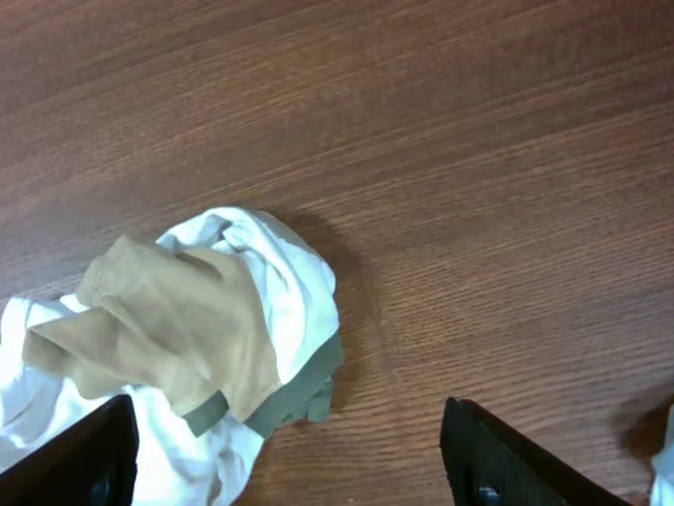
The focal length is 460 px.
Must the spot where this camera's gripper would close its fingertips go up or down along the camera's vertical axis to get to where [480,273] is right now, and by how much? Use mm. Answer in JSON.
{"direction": "up", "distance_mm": 24}

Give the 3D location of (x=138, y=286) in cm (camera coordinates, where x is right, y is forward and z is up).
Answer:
(-9.7, 21.4, -1.6)

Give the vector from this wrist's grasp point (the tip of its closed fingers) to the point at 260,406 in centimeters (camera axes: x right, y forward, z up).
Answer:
(-2.9, 12.1, -3.9)

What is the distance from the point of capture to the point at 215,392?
0.712 ft

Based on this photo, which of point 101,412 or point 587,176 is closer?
point 101,412

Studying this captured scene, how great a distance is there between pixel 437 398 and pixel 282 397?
0.259 feet

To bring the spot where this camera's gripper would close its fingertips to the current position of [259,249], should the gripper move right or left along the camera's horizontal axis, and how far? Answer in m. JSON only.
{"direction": "left", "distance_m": 0.030}

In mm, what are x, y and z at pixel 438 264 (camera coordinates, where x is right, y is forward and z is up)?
(53, 246, -6)

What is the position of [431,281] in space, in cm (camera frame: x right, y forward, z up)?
(4.9, 24.5, -1.5)

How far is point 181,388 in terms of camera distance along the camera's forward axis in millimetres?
223

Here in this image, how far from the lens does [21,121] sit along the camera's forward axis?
30.7 cm

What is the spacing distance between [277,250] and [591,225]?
0.158 meters

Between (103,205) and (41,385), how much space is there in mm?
115

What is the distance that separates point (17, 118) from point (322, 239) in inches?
9.61

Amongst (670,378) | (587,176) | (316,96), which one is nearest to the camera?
(670,378)

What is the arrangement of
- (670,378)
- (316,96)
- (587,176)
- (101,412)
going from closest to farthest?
1. (101,412)
2. (670,378)
3. (587,176)
4. (316,96)

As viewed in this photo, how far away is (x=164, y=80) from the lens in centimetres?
29.4

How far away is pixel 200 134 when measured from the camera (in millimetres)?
282

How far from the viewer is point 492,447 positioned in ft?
0.247

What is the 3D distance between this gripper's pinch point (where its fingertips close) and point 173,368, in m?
0.151

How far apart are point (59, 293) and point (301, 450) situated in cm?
18.2

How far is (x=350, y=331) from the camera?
0.247 metres

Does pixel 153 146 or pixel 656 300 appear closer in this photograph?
pixel 656 300

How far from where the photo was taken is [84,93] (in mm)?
302

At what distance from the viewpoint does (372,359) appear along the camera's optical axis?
0.243 meters

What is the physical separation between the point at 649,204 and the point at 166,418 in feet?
0.913

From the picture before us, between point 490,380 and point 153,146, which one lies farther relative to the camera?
point 153,146
